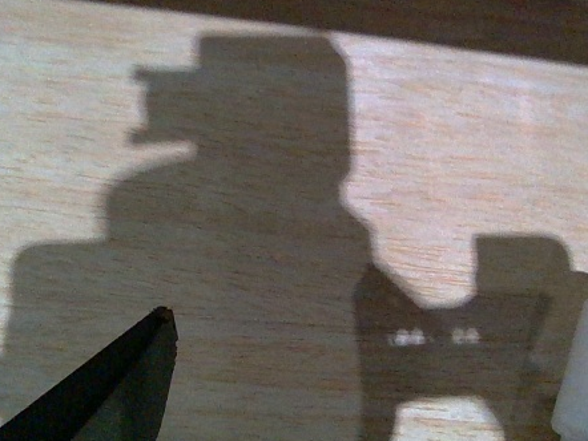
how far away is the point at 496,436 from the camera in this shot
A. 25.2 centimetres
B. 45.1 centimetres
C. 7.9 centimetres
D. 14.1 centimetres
D.
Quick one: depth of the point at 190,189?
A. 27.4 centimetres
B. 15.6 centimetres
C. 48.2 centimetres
B.
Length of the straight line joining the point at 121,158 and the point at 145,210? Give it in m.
0.017 metres
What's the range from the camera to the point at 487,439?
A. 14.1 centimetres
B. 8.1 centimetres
A.
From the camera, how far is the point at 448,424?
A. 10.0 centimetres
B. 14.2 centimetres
B.
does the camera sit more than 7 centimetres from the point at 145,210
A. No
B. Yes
B.
